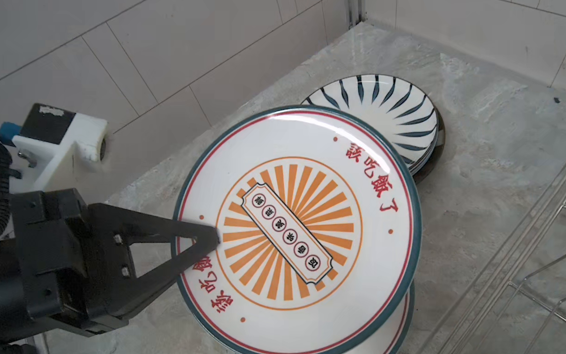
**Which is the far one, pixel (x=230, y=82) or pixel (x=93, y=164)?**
pixel (x=230, y=82)

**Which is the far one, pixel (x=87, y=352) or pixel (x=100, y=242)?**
pixel (x=87, y=352)

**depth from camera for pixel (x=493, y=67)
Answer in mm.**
roughly 505 millimeters

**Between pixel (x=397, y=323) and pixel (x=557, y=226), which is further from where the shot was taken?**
pixel (x=557, y=226)

